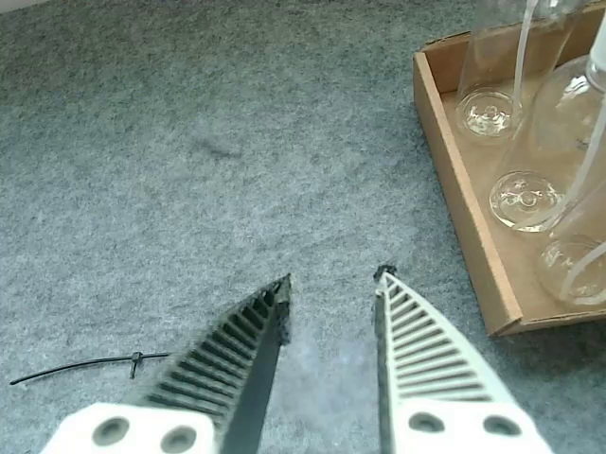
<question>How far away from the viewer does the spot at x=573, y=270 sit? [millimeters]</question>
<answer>215 mm</answer>
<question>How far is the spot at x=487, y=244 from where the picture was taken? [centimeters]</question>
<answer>18.8 cm</answer>
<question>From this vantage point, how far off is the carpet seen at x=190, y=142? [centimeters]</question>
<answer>29.0 cm</answer>
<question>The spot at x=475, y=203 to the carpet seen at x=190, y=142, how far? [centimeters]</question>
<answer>18.7 cm</answer>
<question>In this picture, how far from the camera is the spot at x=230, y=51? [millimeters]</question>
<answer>314 mm</answer>
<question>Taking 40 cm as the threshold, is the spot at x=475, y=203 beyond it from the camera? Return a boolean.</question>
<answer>False</answer>
